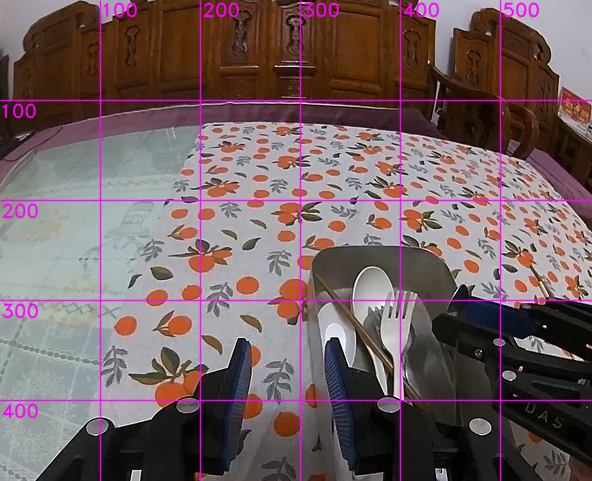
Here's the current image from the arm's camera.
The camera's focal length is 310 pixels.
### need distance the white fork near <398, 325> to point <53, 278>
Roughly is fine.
38 cm

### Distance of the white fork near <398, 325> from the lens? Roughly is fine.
22 cm

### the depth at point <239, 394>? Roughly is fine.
9 cm

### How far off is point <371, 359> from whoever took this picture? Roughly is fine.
22 cm

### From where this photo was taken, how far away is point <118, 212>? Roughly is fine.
38 cm

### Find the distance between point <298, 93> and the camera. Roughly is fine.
115 cm

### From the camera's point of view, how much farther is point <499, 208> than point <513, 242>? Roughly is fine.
7 cm

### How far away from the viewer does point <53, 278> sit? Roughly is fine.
28 cm

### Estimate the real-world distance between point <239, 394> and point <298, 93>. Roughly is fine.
125 cm

